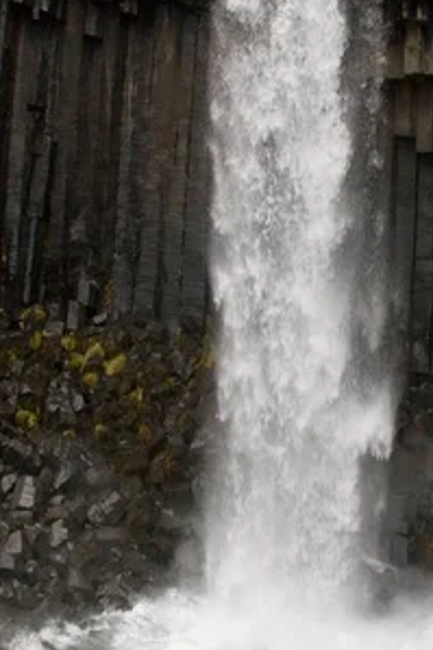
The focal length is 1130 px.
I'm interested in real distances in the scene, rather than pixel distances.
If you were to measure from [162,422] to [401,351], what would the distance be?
4109 mm

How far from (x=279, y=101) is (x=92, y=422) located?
6117mm

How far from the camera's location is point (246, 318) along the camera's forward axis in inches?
732

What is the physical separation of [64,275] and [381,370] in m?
5.50

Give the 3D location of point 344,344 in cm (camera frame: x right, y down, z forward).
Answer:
(209, 32, 1836)

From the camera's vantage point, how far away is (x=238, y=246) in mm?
18834

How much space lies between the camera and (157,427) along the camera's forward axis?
18095mm

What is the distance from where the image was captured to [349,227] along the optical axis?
1863 cm

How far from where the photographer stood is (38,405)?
58.6 feet

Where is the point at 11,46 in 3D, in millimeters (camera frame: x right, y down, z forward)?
(-3374, -4602, 18701)

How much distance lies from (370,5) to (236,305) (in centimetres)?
543

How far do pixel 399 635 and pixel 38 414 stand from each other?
20.9 ft

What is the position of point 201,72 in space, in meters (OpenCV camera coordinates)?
(-0.26, -4.32, 19.20)

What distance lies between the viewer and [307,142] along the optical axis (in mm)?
18649

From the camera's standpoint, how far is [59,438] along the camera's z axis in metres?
17.7

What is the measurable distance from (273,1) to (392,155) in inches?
129

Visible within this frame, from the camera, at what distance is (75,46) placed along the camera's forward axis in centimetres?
1900

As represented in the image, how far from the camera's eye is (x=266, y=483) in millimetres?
17701
